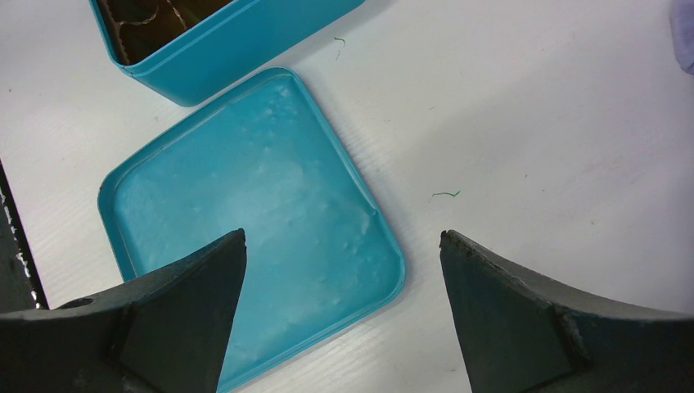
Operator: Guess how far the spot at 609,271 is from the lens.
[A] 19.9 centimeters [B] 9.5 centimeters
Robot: [A]
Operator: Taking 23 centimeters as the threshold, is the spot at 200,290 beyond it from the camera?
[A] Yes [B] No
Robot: [B]
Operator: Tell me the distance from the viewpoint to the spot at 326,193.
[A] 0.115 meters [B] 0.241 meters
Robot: [B]
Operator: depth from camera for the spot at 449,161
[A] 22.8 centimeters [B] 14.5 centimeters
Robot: [A]
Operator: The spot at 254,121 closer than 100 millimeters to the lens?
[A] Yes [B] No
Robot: [B]
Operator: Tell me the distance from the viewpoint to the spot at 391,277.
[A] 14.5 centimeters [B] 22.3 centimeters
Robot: [B]
